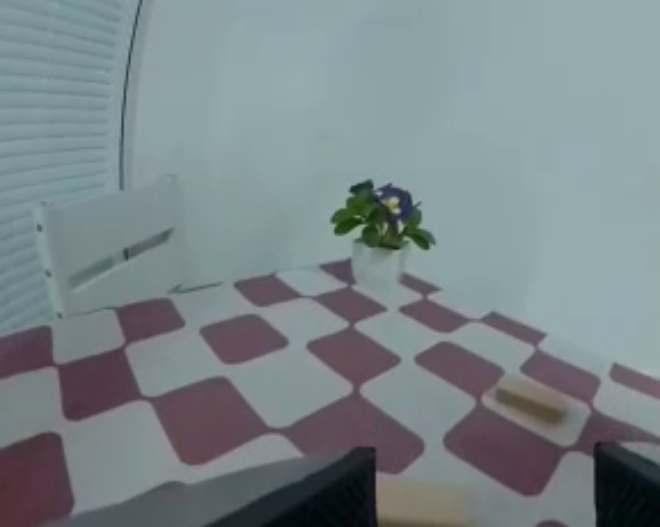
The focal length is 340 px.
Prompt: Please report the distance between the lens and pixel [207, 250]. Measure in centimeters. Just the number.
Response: 99.6

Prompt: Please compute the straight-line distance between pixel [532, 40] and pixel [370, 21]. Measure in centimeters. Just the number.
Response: 38.4

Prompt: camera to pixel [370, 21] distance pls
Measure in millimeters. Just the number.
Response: 749

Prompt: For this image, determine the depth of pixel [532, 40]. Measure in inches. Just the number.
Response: 25.0

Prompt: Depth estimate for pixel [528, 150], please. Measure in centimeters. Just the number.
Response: 70.5

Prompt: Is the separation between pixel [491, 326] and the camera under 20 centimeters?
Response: Nope.

